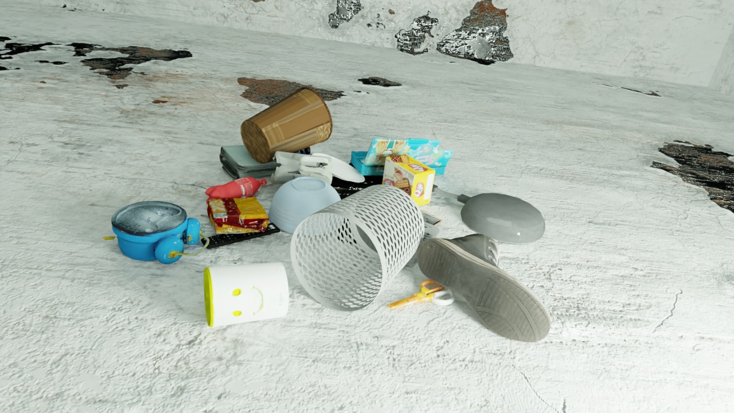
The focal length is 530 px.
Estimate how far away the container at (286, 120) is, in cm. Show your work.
Edge pixels: (245, 148), (327, 107)
Physical span across the line of sight ≈ 20.4 cm
Span in pixels = sqrt((327 - 245)^2 + (148 - 107)^2) = 92 px
Distance from the camera = focal length * physical span / span in pixels = 530 * 20.4 / 92 = 117.5 cm
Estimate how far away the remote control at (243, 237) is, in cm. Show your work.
Edge pixels: (207, 246), (280, 229)
Physical span across the line of sight ≈ 13.5 cm
Span in pixels = sqrt((280 - 207)^2 + (246 - 229)^2) = 75 px
Distance from the camera = focal length * physical span / span in pixels = 530 * 13.5 / 75 = 95.4 cm
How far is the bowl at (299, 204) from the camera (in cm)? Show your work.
Edge pixels: (270, 221), (325, 182)
Physical span across the line of sight ≈ 13.3 cm
Span in pixels = sqrt((325 - 270)^2 + (221 - 182)^2) = 67 px
Distance from the camera = focal length * physical span / span in pixels = 530 * 13.3 / 67 = 105.2 cm
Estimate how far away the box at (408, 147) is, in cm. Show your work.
Edge pixels: (350, 156), (451, 156)
Physical span across the line of sight ≈ 24.3 cm
Span in pixels = 451 - 350 = 101 px
Distance from the camera = focal length * physical span / span in pixels = 530 * 24.3 / 101 = 127.5 cm
